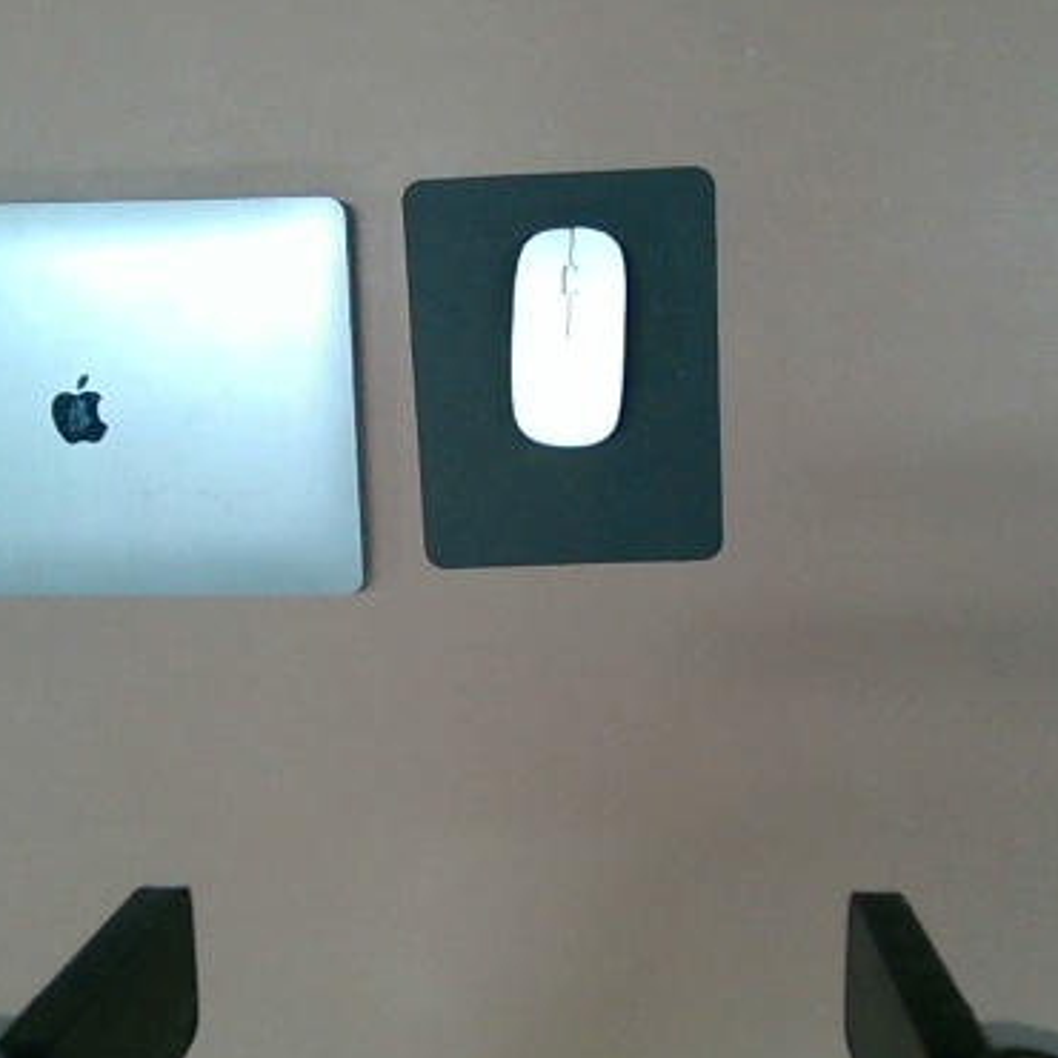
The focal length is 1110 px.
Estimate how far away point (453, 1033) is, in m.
0.671
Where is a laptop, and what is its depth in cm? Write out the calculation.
Location: (70, 396)
Edges: (69, 205), (77, 594)
Size in the image = √((77 - 69)² + (594 - 205)²) = 389 px
Physical size ≈ 21.1 cm
Distance = focal length × physical size / size in the image = 1110 × 21.1 / 389 = 60.2 cm
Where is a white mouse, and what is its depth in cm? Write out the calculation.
Location: (570, 267)
Edges: (569, 227), (569, 447)
Size in the image = 447 - 227 = 220 px
Physical size ≈ 11.4 cm
Distance = focal length × physical size / size in the image = 1110 × 11.4 / 220 = 57.5 cm
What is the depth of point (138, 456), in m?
0.602
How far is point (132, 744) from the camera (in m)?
0.640
